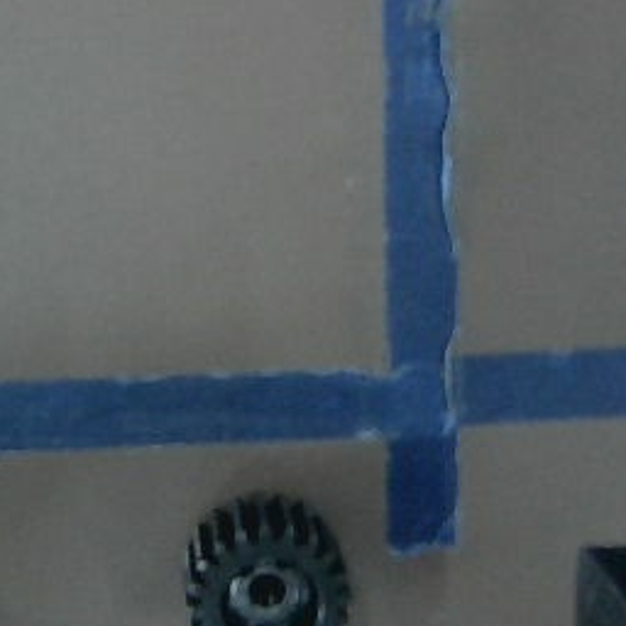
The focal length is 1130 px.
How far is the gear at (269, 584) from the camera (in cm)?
15.8
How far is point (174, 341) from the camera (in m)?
0.155
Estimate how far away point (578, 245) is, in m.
0.155
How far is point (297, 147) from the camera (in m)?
0.152
